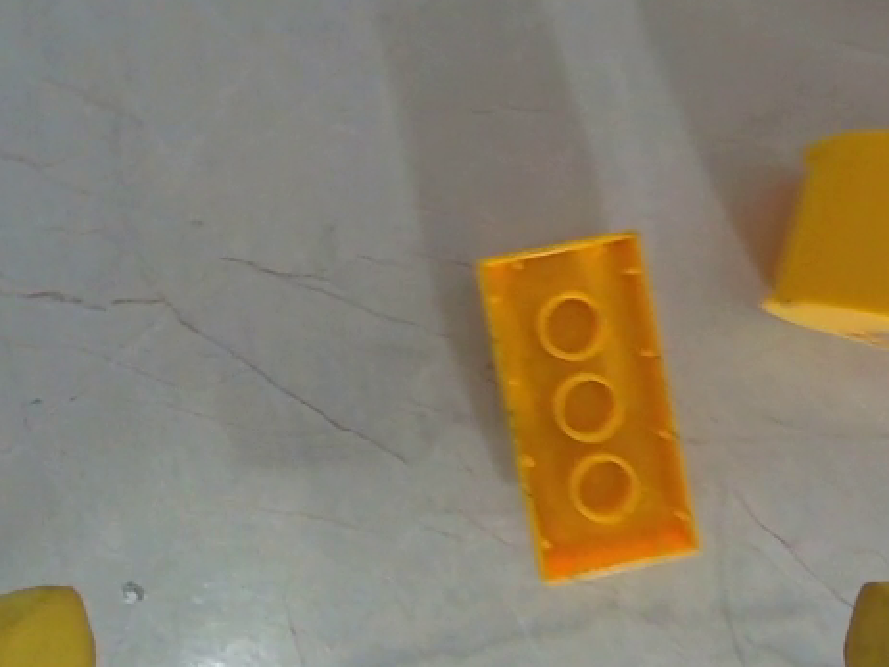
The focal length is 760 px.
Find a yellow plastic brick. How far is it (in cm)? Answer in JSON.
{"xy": [569, 306], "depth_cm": 14.6}
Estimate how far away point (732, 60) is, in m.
0.157
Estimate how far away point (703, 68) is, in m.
0.157
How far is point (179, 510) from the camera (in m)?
0.155
